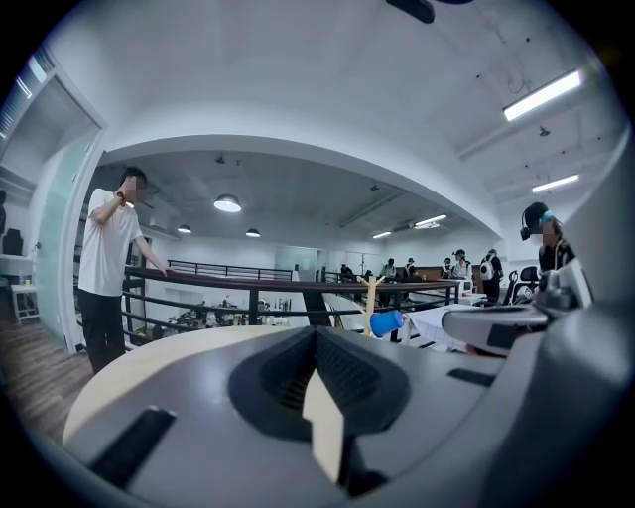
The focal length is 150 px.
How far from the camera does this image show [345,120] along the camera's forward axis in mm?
1272

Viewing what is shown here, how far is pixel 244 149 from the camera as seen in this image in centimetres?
113.7

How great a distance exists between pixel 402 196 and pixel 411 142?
9.468 ft

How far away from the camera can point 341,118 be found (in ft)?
4.137

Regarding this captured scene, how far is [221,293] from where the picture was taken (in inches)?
211.34

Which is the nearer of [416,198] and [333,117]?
[333,117]

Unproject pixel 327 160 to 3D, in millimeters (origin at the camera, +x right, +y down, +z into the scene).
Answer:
(115, -911, 1302)

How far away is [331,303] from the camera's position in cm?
589.6

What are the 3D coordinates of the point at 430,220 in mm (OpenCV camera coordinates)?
(3928, -1161, 4362)

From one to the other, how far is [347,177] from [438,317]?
12.056ft

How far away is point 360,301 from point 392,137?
4.219 m

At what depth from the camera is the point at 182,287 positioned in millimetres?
4831

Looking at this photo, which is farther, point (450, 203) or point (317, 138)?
point (450, 203)

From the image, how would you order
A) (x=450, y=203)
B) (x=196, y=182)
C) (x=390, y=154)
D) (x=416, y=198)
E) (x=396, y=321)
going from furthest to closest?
(x=416, y=198)
(x=196, y=182)
(x=450, y=203)
(x=390, y=154)
(x=396, y=321)

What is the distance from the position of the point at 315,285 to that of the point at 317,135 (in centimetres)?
132.3

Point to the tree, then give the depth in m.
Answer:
(372,297), 0.427 m

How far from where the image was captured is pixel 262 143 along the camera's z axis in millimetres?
1089

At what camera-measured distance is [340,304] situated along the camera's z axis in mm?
5313
